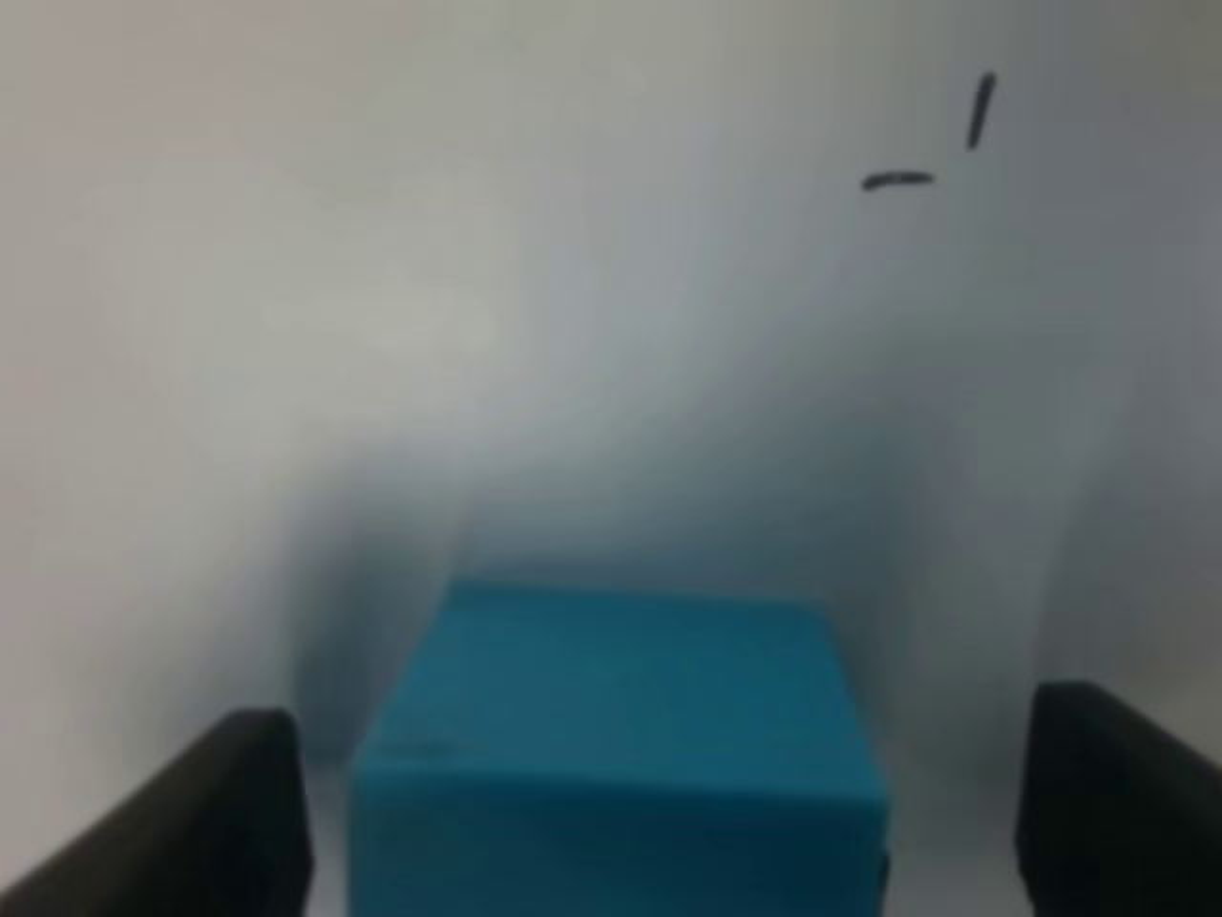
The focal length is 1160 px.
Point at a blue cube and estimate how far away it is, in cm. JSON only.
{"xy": [579, 753], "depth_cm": 9.0}
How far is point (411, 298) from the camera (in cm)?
12.2
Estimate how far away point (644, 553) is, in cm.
12.7
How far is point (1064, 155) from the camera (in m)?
0.117
